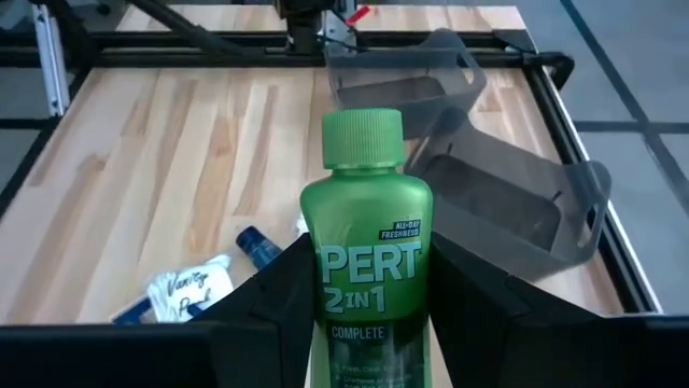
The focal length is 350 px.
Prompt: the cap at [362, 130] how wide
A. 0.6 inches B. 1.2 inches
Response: A.

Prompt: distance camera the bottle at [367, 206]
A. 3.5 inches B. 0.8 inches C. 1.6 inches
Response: A.

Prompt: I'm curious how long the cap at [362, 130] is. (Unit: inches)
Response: 0.8 inches

